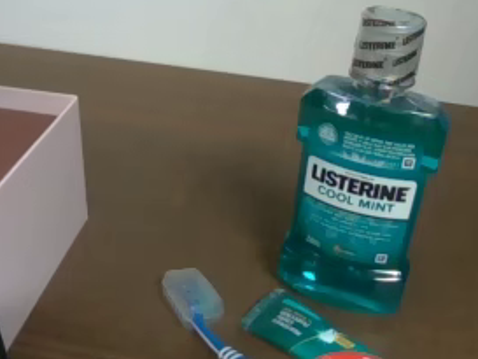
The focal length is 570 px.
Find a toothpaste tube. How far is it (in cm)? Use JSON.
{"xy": [281, 321], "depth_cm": 31.2}
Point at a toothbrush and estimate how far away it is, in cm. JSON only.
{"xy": [188, 289], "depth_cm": 32.1}
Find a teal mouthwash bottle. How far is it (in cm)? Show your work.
Pixel: (375, 126)
Edge pixels: (300, 140), (431, 173)
Apparent size = sqrt((431 - 300)^2 + (173 - 140)^2) = 135 px
Actual size: about 6.9 cm
Depth = focal length * actual size / apparent size = 570 * 6.9 / 135 = 29.1 cm
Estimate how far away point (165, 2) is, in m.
0.61
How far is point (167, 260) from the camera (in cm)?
36.3
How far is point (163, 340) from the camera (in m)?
0.31
